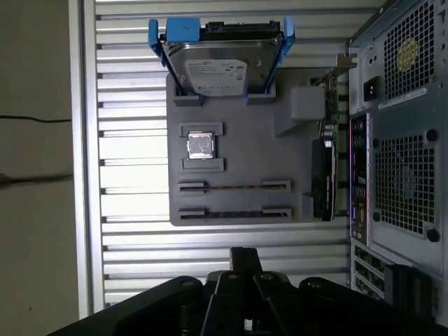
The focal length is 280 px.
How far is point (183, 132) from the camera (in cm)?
36.3
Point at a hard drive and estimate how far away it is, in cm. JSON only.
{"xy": [220, 59], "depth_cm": 25.1}
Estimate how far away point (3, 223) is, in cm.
118.1
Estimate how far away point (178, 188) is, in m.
0.350
